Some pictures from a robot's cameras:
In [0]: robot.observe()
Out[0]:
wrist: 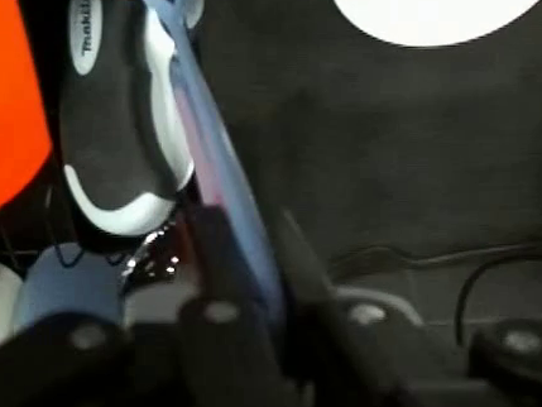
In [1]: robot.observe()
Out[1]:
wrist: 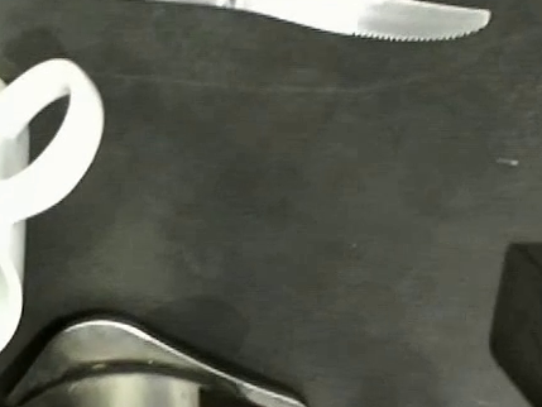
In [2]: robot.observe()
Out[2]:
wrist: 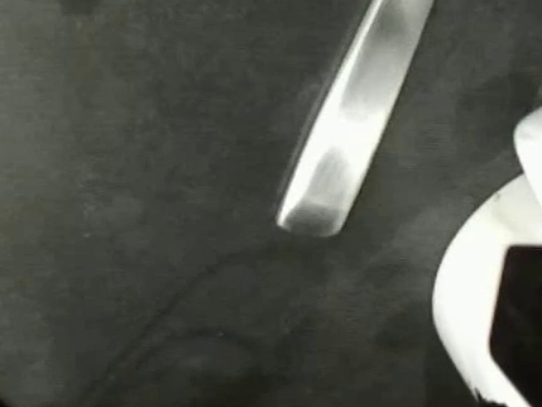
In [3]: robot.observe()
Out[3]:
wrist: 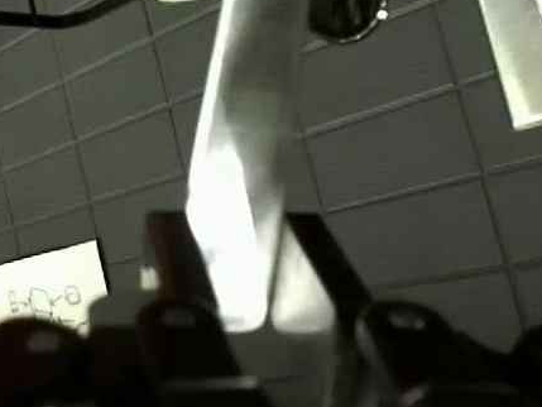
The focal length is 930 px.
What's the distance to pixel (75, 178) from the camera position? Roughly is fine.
27 in, roughly.

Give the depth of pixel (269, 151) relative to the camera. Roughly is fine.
Pixel (269, 151) sits about 6 in away.

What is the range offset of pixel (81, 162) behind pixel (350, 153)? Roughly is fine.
Something like 5 in.

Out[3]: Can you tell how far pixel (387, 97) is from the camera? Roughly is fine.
21 in, roughly.

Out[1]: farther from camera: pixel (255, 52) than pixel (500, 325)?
yes

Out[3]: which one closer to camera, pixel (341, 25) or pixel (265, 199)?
The nearer one is pixel (265, 199).

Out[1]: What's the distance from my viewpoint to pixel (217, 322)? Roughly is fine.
It's roughly 19 in from the lens.

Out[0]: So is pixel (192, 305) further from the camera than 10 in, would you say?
no

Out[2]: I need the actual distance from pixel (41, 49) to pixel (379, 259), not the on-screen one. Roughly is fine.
That's roughly 4 in.

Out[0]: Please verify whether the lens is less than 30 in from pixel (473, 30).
yes

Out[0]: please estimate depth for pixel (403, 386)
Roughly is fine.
That's 4 in.

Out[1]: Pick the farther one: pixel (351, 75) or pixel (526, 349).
Pixel (351, 75) sits farther back.

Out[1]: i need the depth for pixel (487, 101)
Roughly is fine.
The camera is 17 in from pixel (487, 101).

